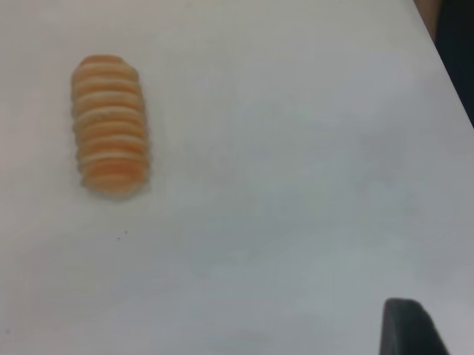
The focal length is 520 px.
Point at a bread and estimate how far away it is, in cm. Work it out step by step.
Pixel: (111, 124)
Endpoints: (73, 129), (146, 122)
Span in pixels = √((146 - 73)² + (129 - 122)²) = 73 px
True span ≈ 6.4 cm
Distance from the camera = focal length × true span / span in pixels = 520 × 6.4 / 73 = 45.6 cm
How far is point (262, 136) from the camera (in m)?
0.499
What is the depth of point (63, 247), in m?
0.446
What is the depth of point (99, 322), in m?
0.418
